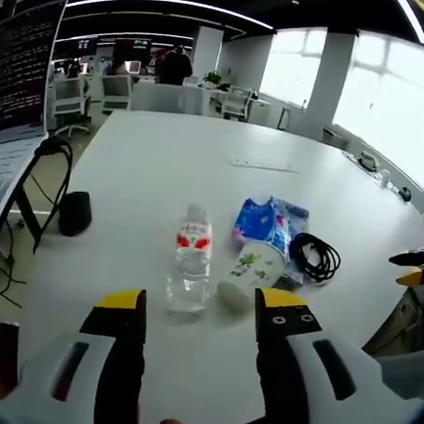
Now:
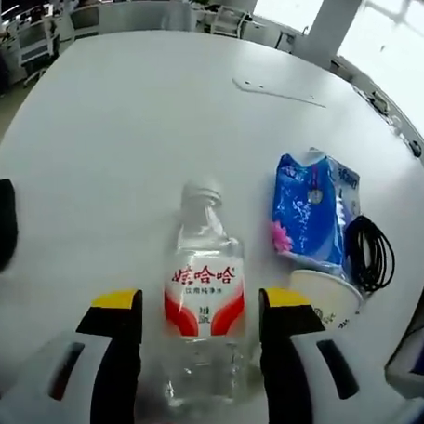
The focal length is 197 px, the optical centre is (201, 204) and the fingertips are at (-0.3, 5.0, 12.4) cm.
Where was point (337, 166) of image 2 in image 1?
[285, 205]
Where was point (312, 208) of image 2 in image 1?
[261, 225]
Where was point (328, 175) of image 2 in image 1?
[272, 207]
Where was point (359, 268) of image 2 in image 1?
[304, 263]
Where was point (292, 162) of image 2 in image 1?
[252, 202]
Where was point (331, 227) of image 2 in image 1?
[271, 231]
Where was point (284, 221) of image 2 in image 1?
[242, 230]
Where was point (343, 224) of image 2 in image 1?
[289, 238]
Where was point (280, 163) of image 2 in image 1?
[245, 203]
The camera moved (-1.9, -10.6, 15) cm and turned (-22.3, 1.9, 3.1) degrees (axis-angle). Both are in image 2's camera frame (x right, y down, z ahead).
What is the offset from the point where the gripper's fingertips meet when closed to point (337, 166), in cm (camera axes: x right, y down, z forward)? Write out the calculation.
In image 1: (285, 205)
Lens distortion: too large to triangulate
Depth by eye: about 22.9 cm
Right of the camera: about 19.6 cm
Down from the camera: about -5.4 cm
From the fingertips = (right, down, depth) - fingertips = (19.6, -5.4, 22.9) - (-0.3, 5.0, 12.4) = (19.9, -10.4, 10.5) cm
Would closing now pinch that exact spot? no
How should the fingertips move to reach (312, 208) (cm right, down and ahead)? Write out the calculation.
In image 1: (261, 225)
Lens distortion: significant, but it mostly cancels in the depth
Without the rotation = (261, 225) rotated by (22.3, -1.9, -3.1) degrees = (255, 144)
Shift in y = 144 - 208 = -64 px
Pixels from centre = 144 - 204 = -60 px
Depth = (focal length * move down - pixels from centre * move ahead) / shift = (197 * (-10.6) - (-60) * 15) / (-64) = (-2088.2 - (-900)) / (-64) = -1188.2 / (-64) = 18.6 cm
Right of the camera: about 11.9 cm
Down from the camera: about 0.4 cm
From the fingertips = (right, down, depth) - fingertips = (11.9, 0.4, 18.6) - (-0.3, 5.0, 12.4) = (12.2, -4.6, 6.2) cm
Would closing now pinch that exact spot? no
